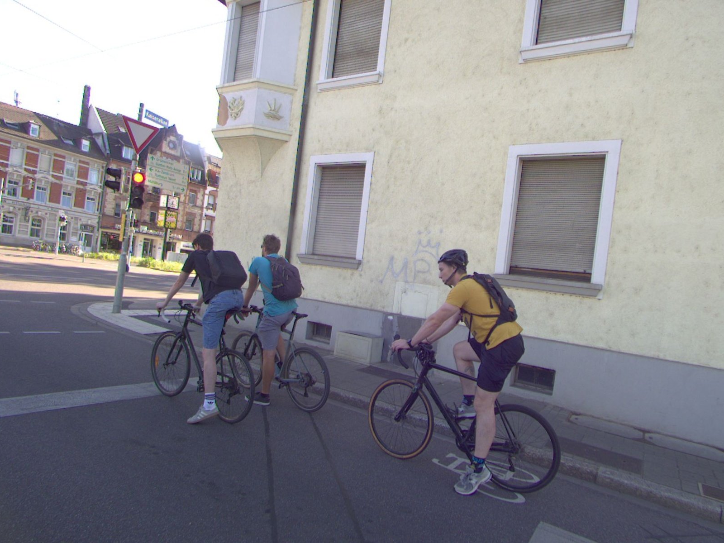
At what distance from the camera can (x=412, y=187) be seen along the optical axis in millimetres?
7664

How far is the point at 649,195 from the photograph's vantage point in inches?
224

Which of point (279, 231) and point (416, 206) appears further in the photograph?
point (279, 231)

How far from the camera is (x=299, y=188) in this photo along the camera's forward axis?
360 inches

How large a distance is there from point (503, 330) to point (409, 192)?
4.61 m

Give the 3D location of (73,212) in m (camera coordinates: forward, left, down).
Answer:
(54.18, 33.42, -6.58)

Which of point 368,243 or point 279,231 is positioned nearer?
point 368,243

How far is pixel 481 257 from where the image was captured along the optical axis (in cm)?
690

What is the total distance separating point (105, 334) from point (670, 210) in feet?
29.6

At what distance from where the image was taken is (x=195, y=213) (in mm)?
67138

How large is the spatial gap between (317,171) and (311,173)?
12 cm

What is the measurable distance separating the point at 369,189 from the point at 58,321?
250 inches

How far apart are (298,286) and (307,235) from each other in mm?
4036

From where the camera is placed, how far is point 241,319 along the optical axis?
4.44 m

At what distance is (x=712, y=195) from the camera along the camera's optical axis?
5.30m

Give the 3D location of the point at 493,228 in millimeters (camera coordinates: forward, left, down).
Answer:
(6814, -2036, -634)

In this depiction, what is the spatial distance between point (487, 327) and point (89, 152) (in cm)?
6312

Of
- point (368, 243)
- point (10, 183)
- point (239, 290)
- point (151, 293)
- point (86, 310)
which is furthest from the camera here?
point (10, 183)

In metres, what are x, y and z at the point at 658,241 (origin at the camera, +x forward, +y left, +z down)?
(5.57, -3.84, -0.37)

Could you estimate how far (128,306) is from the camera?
11856 mm

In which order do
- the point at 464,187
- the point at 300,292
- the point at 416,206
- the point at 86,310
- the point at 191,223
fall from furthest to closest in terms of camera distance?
1. the point at 191,223
2. the point at 86,310
3. the point at 416,206
4. the point at 464,187
5. the point at 300,292

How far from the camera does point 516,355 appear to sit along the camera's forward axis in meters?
3.41

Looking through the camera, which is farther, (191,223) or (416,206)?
(191,223)
